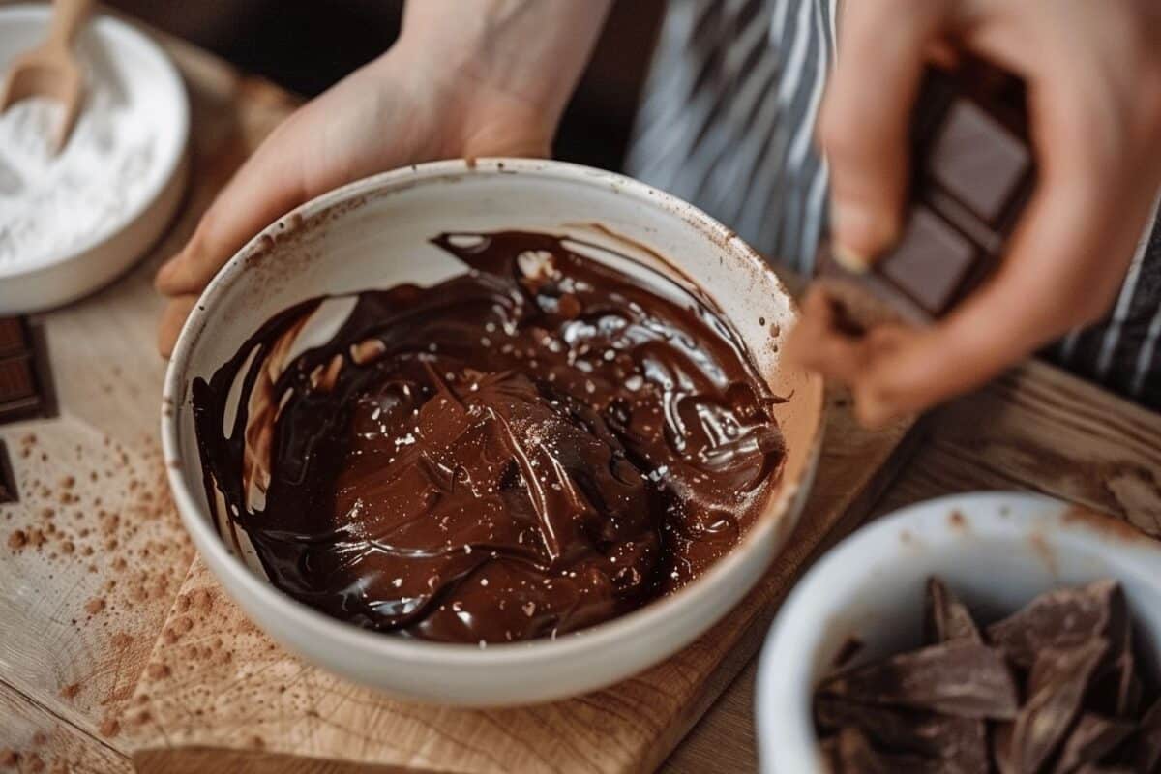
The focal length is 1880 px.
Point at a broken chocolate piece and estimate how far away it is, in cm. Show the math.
Position in the image: (953, 193)
Edges: (907, 317), (999, 71)
Size in pixels = sqrt((999 - 907)**2 + (317 - 71)**2) = 263 px
Physical size ~ 7.2 cm
Depth = focal length * physical size / size in pixels = 1880 * 7.2 / 263 = 51.5 cm
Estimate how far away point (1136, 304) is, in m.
0.71
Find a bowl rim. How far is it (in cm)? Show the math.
Position in the image: (463, 649)
Edges: (162, 444), (820, 435)
Size in pixels = sqrt((820 - 162)**2 + (444 - 435)**2) = 658 px
Physical size ~ 20.0 cm
Depth = focal length * physical size / size in pixels = 1880 * 20.0 / 658 = 57.1 cm
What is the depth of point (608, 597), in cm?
60.0
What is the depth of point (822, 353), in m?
0.55
